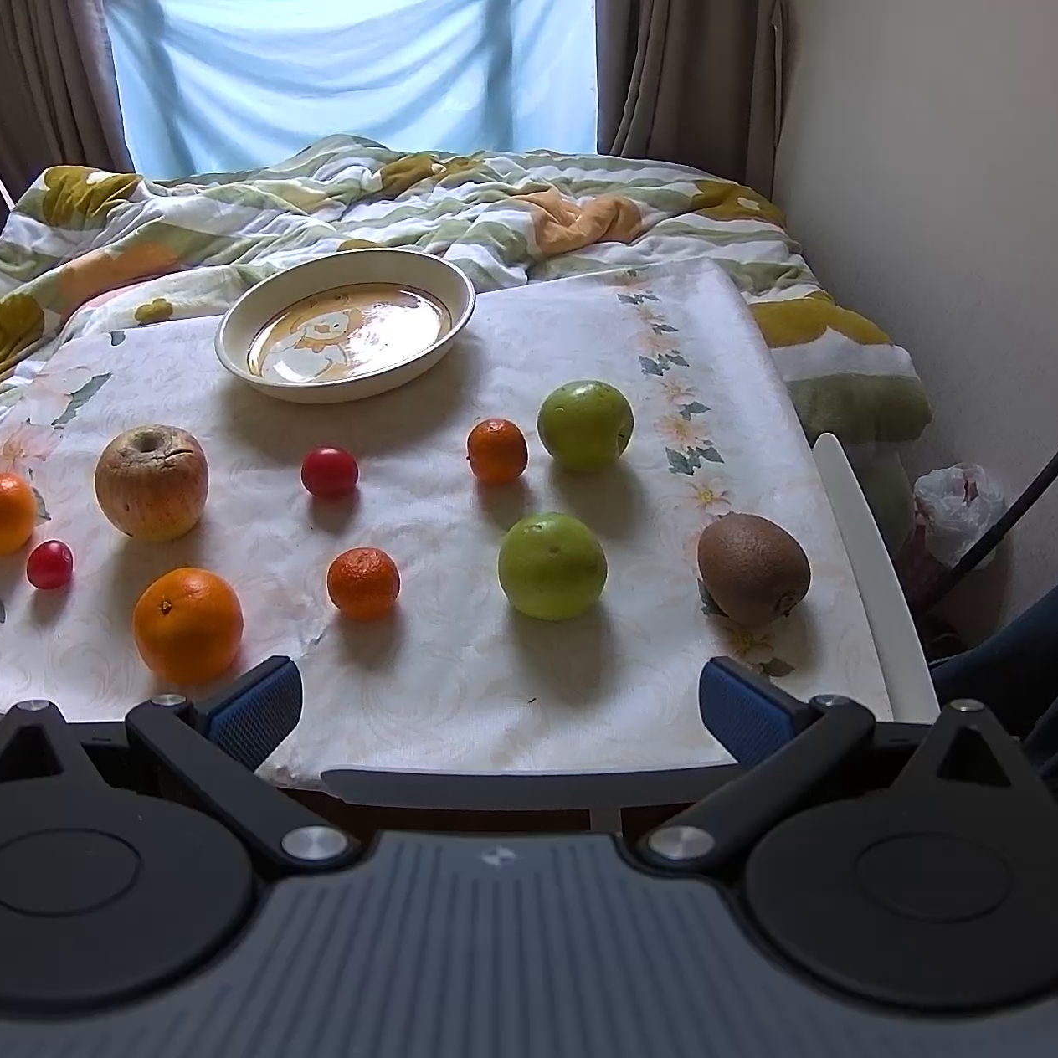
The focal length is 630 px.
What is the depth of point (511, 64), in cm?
128.0
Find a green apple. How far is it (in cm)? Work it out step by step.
Pixel: (550, 564)
Edges: (498, 566), (606, 566)
Size in the image = 606 - 498 = 108 px
Real size ≈ 4.9 cm
Depth = focal length · real size / size in the image = 630 · 4.9 / 108 = 28.6 cm
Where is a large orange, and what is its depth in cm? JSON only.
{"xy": [187, 618], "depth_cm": 25.5}
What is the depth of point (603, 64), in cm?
117.6
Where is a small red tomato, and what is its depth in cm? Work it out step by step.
Pixel: (326, 469)
Edges: (300, 472), (357, 472)
Size in the image = 357 - 300 = 57 px
Real size ≈ 3.3 cm
Depth = focal length · real size / size in the image = 630 · 3.3 / 57 = 36.5 cm
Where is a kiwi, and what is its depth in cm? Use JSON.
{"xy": [754, 568], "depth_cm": 27.4}
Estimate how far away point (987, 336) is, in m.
0.628
